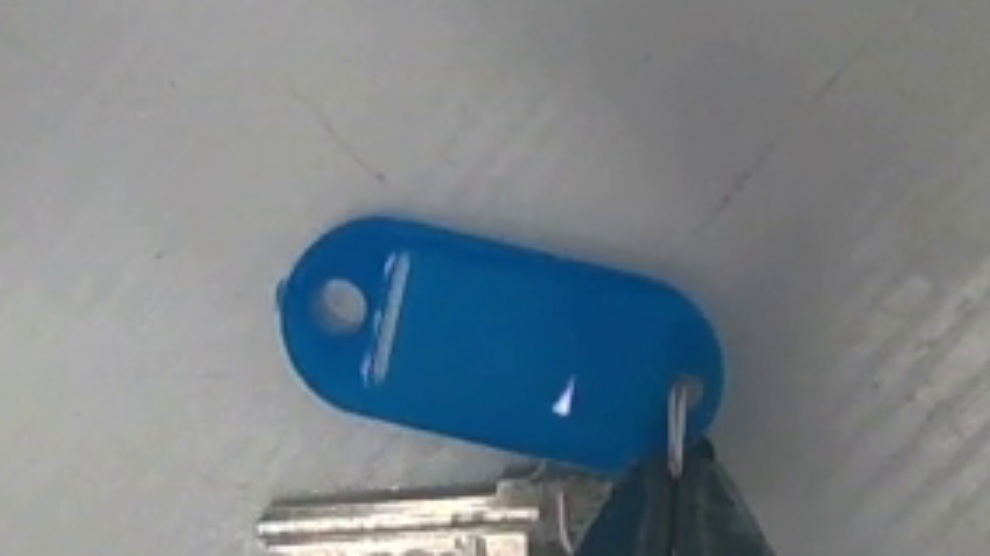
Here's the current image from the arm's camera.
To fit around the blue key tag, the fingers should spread 2.2cm.
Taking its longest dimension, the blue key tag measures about 5.0cm.
